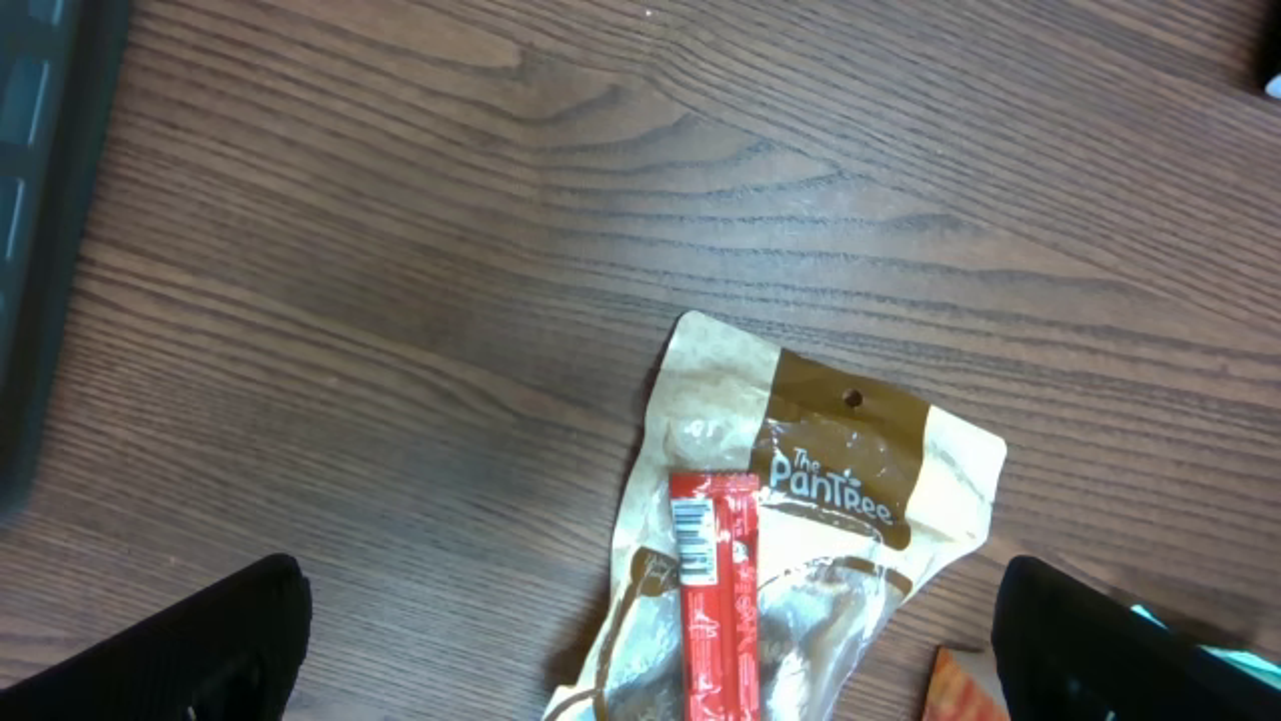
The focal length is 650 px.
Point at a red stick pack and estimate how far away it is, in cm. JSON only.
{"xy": [713, 497], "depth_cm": 24.4}
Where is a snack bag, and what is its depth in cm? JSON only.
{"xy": [873, 467], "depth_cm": 25.7}
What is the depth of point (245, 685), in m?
0.082
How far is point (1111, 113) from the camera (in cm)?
26.0
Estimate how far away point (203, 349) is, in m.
0.254
